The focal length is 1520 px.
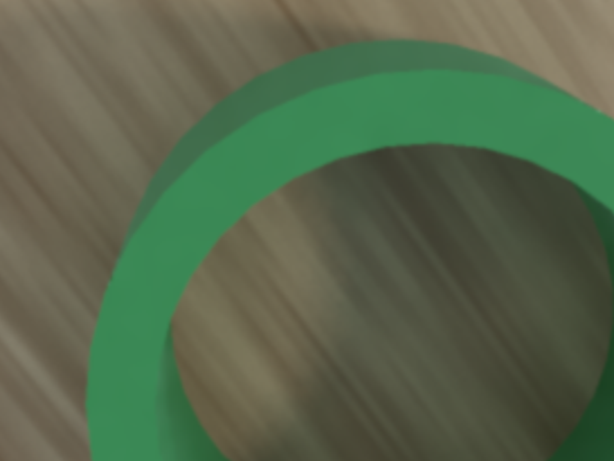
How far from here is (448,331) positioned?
0.26m

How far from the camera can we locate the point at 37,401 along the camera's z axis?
0.866 feet

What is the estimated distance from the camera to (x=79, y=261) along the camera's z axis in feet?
0.85

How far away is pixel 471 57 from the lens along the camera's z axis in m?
0.23

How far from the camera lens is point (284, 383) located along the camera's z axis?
26.5 cm
